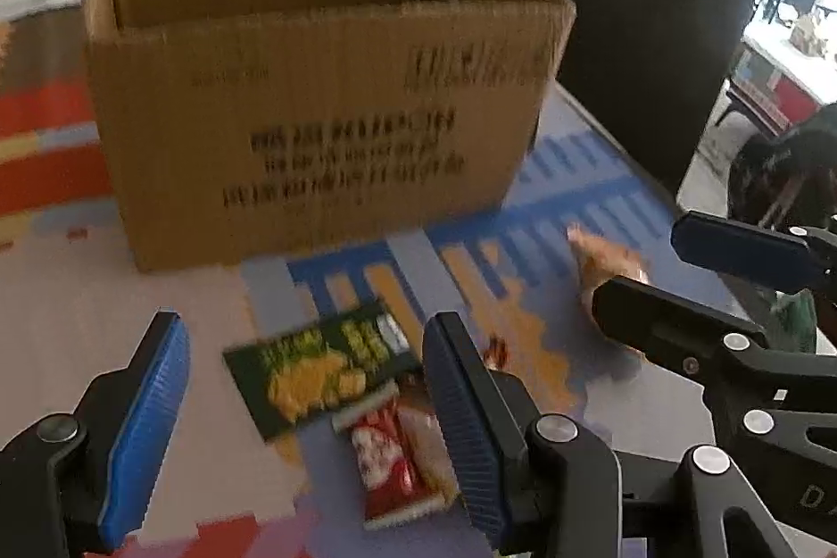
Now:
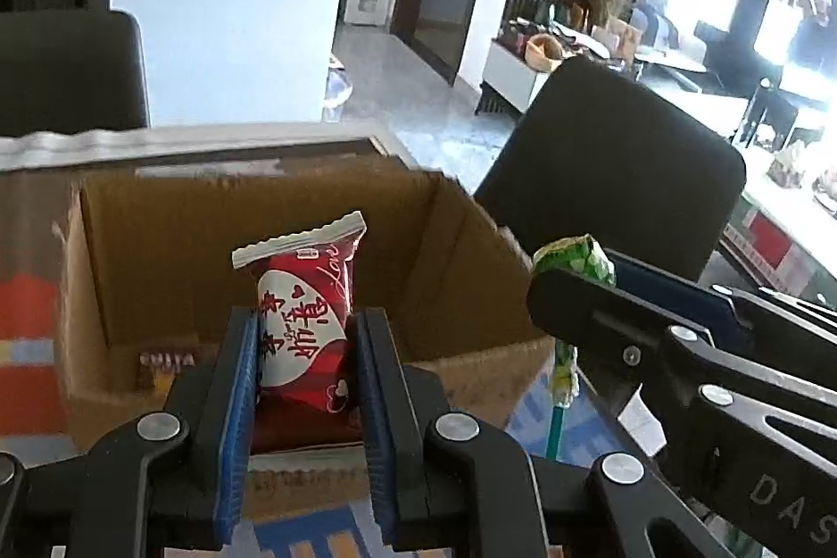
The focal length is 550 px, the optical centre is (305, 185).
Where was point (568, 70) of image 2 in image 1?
out of view
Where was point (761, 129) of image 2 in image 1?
[782, 8]
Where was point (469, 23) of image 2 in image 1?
out of view
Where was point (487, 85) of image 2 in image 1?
out of view
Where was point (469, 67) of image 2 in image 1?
out of view
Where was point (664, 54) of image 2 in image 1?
out of view
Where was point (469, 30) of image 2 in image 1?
out of view
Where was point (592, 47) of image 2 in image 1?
out of view
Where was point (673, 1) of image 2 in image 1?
out of view
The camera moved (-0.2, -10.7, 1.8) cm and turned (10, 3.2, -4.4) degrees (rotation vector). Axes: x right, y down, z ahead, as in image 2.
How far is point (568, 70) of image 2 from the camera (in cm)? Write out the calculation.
Match in image 1: out of view, so can't triangulate
Depth ≈ 77.9 cm
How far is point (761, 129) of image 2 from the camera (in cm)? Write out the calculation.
Match in image 1: (782, 8)
Lens distortion: too large to triangulate
Depth ≈ 293.6 cm
